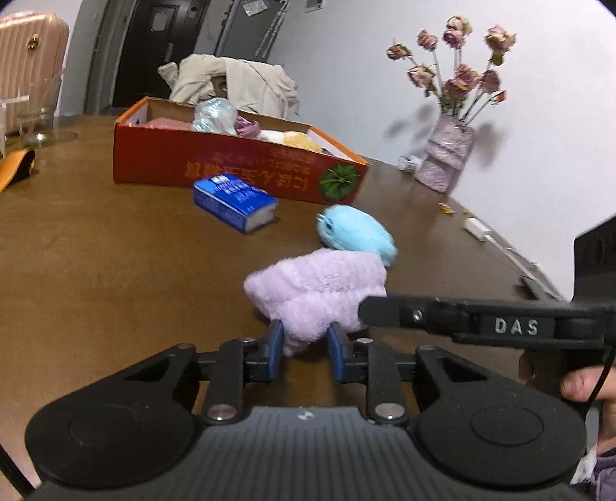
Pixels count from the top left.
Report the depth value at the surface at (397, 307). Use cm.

14.6 centimeters

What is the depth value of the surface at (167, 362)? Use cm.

8.5 centimeters

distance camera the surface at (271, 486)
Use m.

0.038 meters

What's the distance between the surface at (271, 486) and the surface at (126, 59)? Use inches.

196.4 inches

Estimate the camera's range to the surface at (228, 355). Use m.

0.093 meters

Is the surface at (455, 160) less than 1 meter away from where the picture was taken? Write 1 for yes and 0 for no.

1

